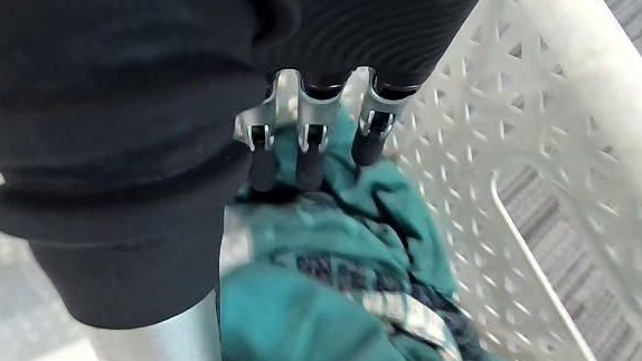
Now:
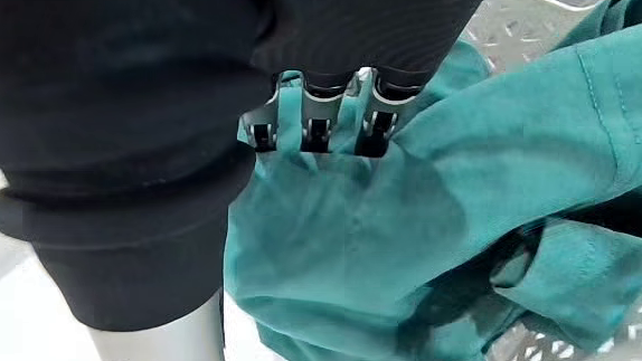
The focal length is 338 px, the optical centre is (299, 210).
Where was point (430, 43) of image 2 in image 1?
on the gripper
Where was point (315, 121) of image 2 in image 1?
on the gripper
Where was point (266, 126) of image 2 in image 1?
on the gripper
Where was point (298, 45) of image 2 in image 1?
on the gripper
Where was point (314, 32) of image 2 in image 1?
on the gripper
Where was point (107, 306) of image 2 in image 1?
on the gripper
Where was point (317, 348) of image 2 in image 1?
out of view
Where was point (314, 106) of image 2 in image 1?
on the gripper
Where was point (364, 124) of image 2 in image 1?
on the gripper
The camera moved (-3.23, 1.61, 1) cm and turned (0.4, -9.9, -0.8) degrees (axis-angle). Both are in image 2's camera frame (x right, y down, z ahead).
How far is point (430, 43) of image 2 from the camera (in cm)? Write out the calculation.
Match in image 1: it moves with the camera, so can't triangulate
Estimated depth ≈ 8.0 cm
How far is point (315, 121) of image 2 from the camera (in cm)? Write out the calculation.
Match in image 1: it moves with the camera, so can't triangulate
Estimated depth ≈ 13.9 cm
